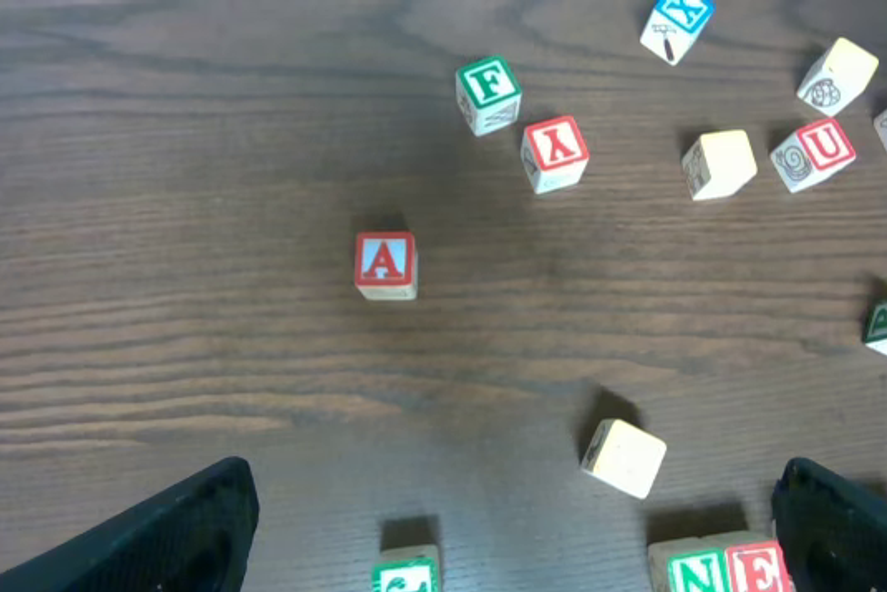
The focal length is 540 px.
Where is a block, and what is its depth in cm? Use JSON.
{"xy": [841, 73], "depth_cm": 34.1}
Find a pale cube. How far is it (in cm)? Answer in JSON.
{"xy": [718, 164], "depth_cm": 31.6}
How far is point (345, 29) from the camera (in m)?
0.35
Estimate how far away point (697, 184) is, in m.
0.34
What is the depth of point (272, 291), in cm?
30.7
